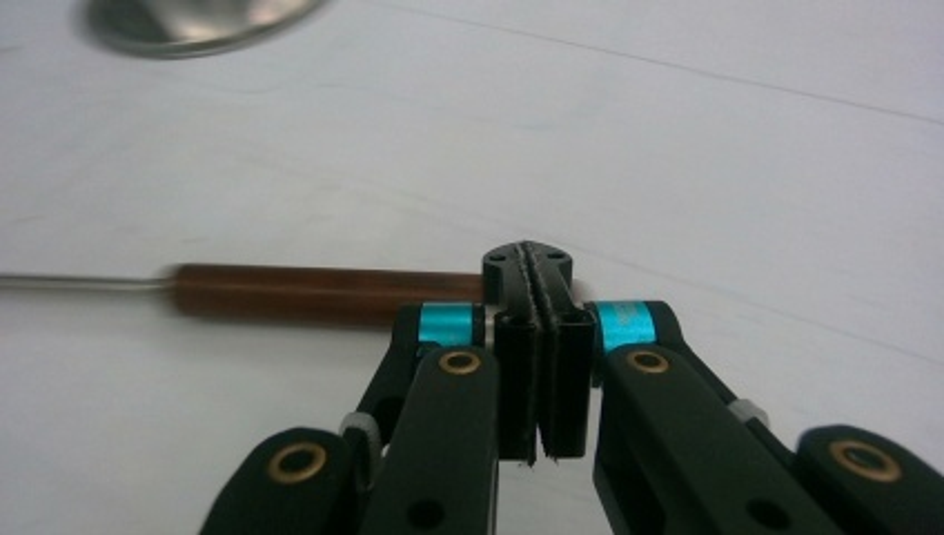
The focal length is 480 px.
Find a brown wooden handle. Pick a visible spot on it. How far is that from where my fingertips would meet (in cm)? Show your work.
Where the fingertips would meet: at (509, 304), depth ~ 11.2 cm
Brown wooden handle: at (323, 293), depth ~ 14.6 cm
Ahead = object depth - fingertip depth = 14.6 - 11.2 = 3.4 cm
Right of the fingertips ~ -5.3 cm
Down from the fingertips ~ -0.1 cm
Straight-line distance = sqrt(ahead**2 + right**2 + down**2) = sqrt(3.4**2 + (-5.3)**2 + (-0.1)**2) = 6.3 cm
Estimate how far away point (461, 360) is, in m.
0.072
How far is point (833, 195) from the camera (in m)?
0.176
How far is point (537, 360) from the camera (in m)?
0.077
